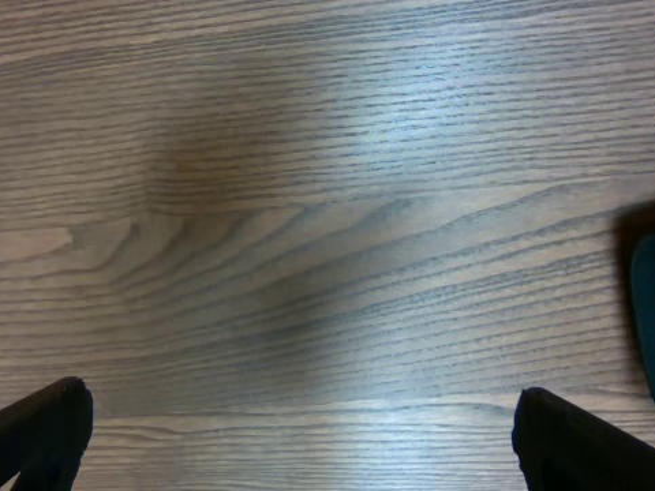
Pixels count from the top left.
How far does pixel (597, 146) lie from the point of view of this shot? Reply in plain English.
Estimated at 22.9 centimeters.
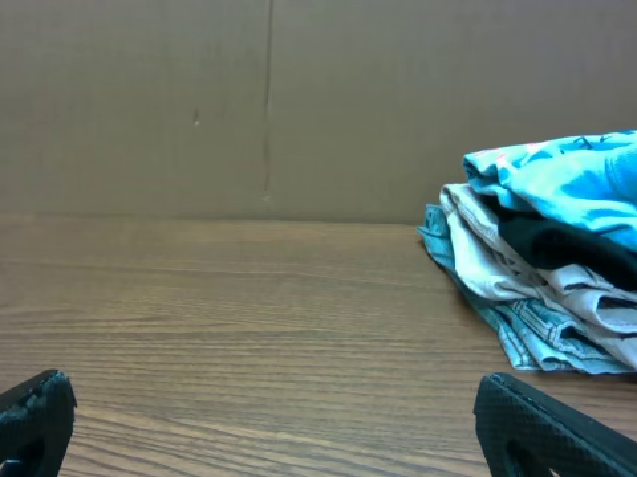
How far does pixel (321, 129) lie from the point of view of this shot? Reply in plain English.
Estimated at 58.7 centimeters.
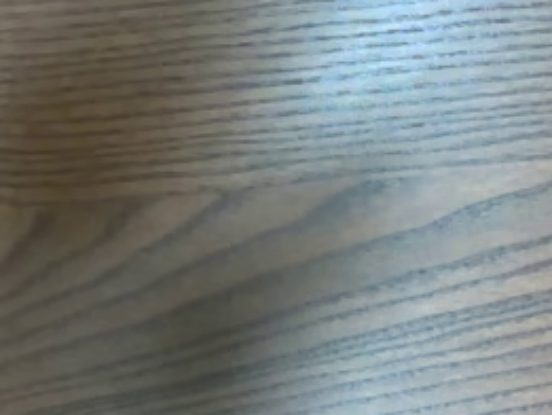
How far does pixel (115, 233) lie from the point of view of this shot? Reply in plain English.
Estimated at 24.0 centimeters.
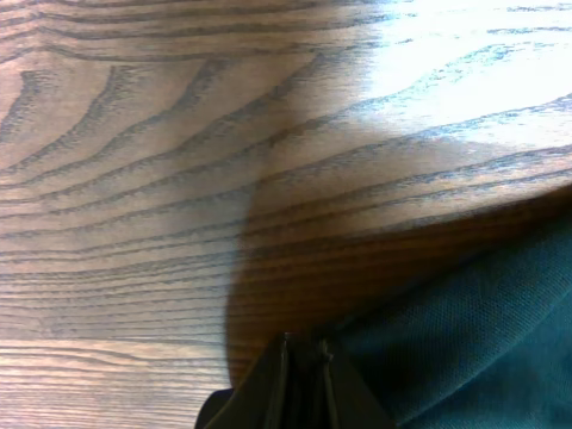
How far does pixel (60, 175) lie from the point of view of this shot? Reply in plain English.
Estimated at 14.7 centimeters.
